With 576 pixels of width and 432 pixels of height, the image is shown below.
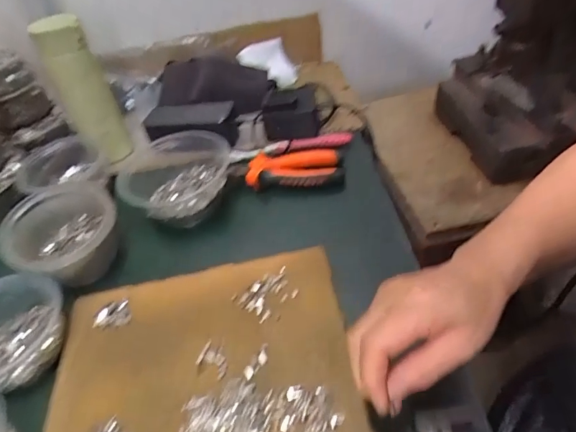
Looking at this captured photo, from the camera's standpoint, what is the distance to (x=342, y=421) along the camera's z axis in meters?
0.32

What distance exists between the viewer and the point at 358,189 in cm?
53.6

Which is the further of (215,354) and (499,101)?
(499,101)

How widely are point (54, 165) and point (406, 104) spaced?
0.51 m

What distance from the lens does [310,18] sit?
67.4 cm

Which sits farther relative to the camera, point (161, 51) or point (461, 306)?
point (161, 51)

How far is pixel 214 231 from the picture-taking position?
1.714 ft

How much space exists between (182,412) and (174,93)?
549 mm

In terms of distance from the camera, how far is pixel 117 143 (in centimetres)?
61.0

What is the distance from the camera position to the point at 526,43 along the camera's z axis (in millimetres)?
467

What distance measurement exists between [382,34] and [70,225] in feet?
1.80

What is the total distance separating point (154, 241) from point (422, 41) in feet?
1.90

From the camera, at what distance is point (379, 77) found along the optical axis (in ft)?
2.61

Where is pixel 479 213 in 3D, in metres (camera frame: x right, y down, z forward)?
(0.216, -0.003, 0.487)

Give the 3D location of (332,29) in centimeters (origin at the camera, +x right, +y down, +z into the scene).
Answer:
(6.9, -28.6, 65.9)

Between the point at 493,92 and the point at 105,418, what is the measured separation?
0.57m

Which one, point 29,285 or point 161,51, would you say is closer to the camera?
point 29,285

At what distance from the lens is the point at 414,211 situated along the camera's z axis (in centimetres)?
51.2

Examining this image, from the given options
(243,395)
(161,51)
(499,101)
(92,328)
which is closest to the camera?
(243,395)

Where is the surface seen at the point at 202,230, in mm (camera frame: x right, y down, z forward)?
(-105, 18, 516)

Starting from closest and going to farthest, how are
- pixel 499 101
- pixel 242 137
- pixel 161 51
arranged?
pixel 499 101
pixel 242 137
pixel 161 51

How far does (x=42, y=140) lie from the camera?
1.986 feet

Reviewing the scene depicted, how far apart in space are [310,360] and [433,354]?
0.12m
